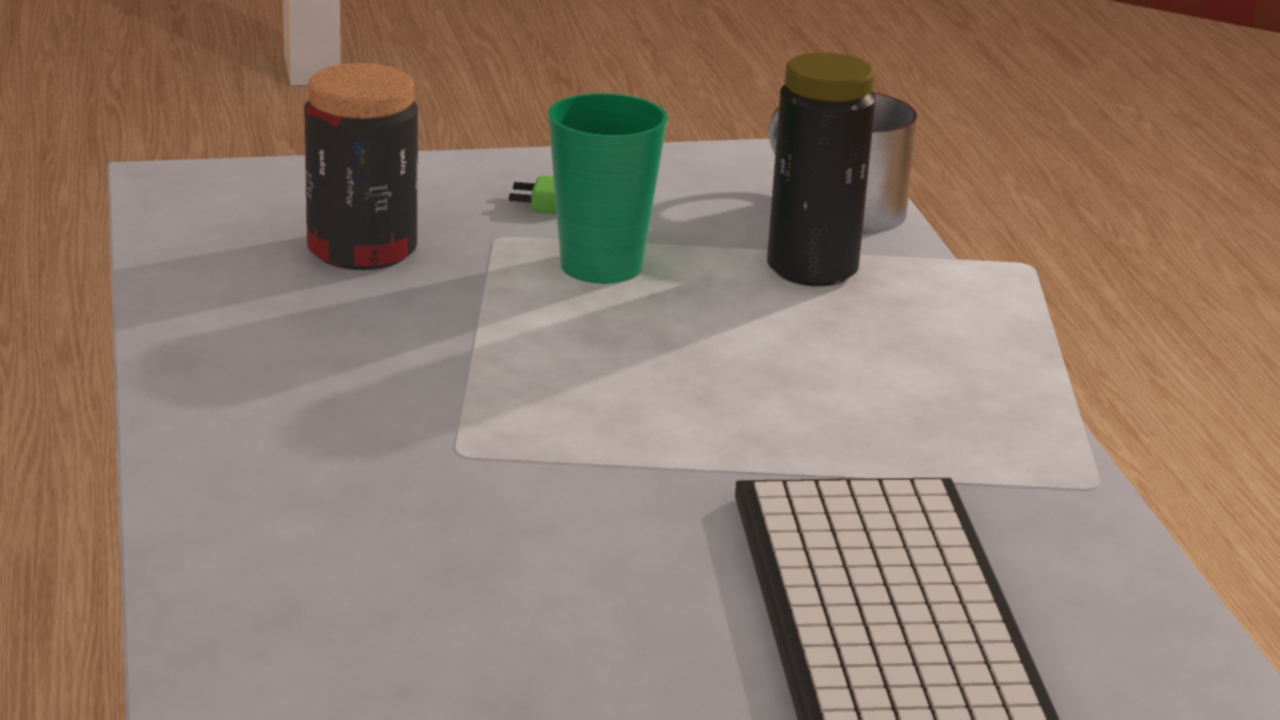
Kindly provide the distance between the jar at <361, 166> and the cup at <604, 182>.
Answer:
Somewhere around 0.17 meters.
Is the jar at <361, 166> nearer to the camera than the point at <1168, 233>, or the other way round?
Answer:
The jar at <361, 166> is nearer.
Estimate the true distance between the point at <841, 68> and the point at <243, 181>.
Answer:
They're about 0.47 meters apart.
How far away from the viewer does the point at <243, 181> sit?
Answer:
I'd estimate 1.78 meters.
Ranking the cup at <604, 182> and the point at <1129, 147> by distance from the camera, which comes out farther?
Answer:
I think the point at <1129, 147>.
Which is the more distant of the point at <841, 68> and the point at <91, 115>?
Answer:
The point at <91, 115> is further.
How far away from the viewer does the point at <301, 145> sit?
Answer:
The point at <301, 145> sits about 3.70 meters away.
